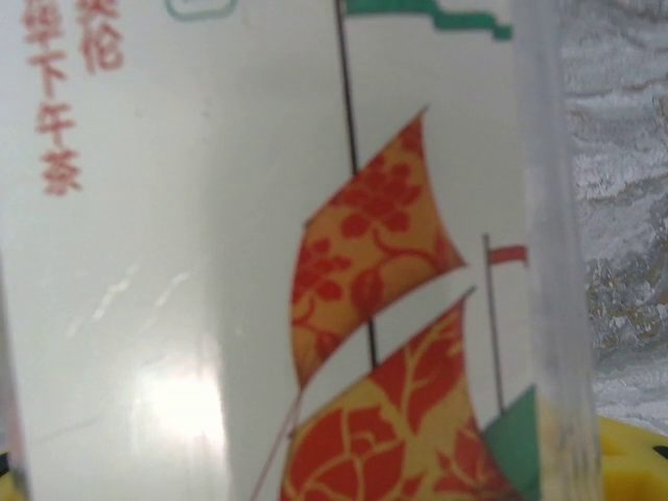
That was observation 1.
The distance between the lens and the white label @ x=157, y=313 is 4.9 centimeters.
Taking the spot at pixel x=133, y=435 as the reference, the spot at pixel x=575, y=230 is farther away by 14.3 centimeters.
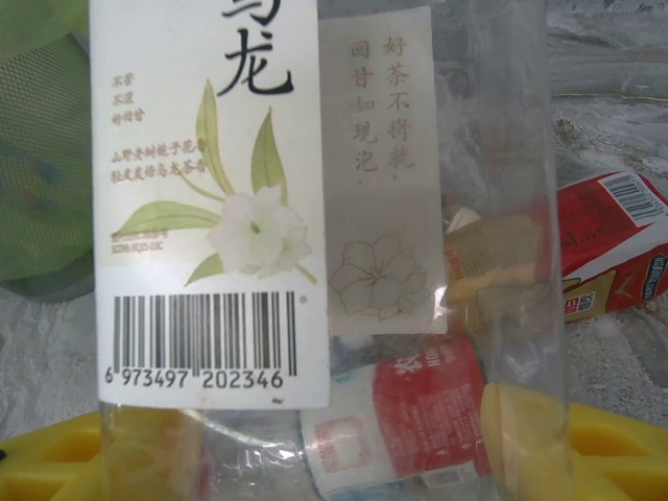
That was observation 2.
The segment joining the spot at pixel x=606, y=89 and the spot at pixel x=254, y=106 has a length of 39.0 centimeters.
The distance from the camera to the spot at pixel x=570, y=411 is 7.3 centimeters.
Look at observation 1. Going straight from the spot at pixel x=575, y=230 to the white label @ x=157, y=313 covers 19.7 centimeters.
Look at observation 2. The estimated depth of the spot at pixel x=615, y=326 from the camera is 23.2 centimeters.
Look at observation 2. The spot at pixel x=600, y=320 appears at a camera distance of 23.6 centimeters.
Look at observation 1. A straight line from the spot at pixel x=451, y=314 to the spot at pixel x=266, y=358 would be 2.3 centimeters long.
